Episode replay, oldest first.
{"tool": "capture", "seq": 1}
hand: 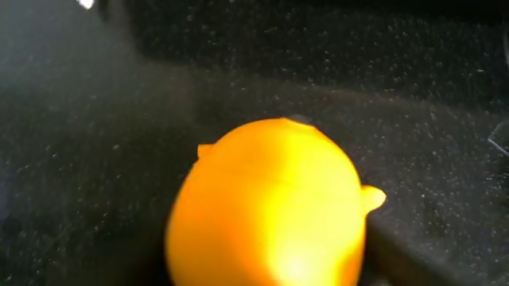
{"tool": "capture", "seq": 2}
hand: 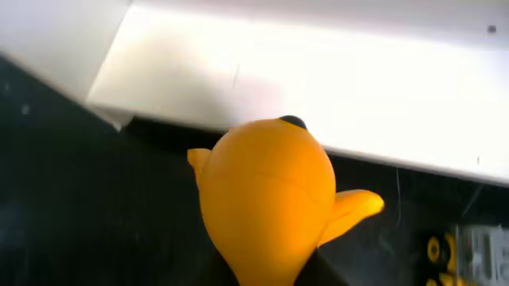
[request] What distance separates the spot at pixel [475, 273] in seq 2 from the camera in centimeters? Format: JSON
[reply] {"result_cm": 22}
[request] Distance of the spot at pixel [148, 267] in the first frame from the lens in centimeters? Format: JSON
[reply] {"result_cm": 6}
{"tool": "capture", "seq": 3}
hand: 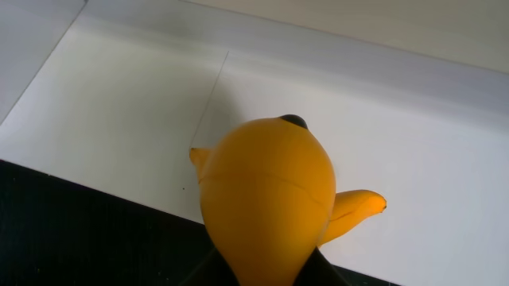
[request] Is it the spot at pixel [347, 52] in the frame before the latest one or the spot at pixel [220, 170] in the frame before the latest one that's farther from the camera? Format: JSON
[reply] {"result": "spot at pixel [347, 52] in the frame before the latest one"}
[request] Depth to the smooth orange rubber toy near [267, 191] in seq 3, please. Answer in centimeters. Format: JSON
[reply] {"result_cm": 7}
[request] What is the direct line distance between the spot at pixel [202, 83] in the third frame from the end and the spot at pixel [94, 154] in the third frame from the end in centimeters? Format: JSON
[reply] {"result_cm": 11}
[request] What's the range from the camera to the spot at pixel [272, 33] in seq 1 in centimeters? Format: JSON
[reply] {"result_cm": 24}
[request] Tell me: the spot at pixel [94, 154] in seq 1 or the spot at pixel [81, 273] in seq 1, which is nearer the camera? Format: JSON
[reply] {"result": "spot at pixel [81, 273] in seq 1"}
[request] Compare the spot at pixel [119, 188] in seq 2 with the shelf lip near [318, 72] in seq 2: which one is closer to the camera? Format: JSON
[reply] {"result": "shelf lip near [318, 72] in seq 2"}
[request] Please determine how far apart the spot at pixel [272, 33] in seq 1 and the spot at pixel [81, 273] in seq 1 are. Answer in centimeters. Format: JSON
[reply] {"result_cm": 25}
